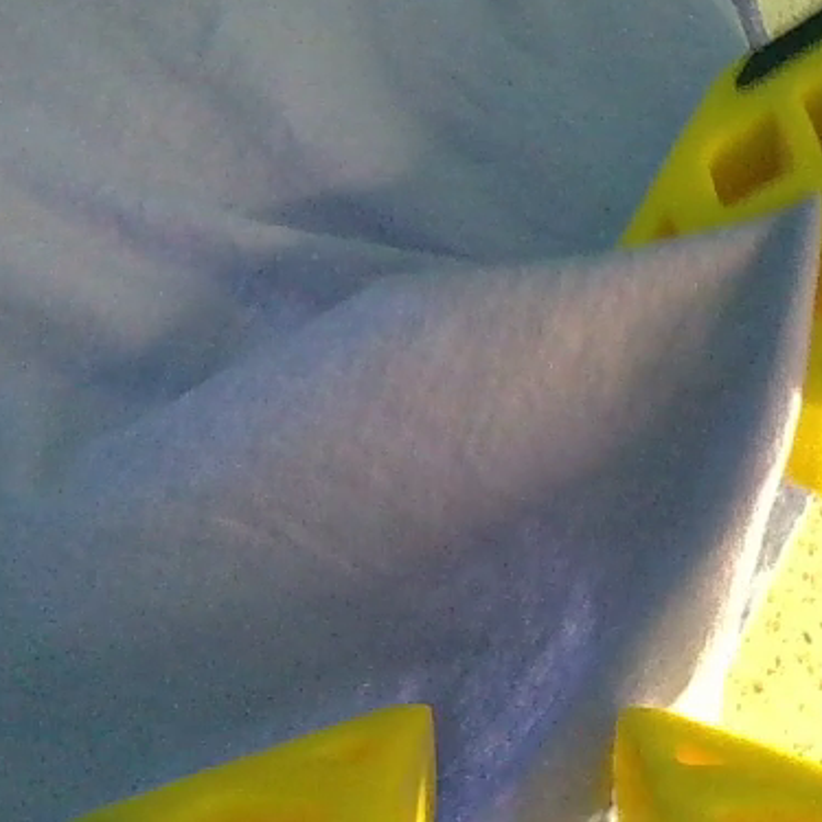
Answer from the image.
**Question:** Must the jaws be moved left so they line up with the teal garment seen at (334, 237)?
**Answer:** Yes

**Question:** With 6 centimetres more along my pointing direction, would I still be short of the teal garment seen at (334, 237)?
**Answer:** Yes

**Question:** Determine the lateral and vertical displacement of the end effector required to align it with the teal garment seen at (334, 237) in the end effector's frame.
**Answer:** 4.3 centimetres left, 2.6 centimetres up

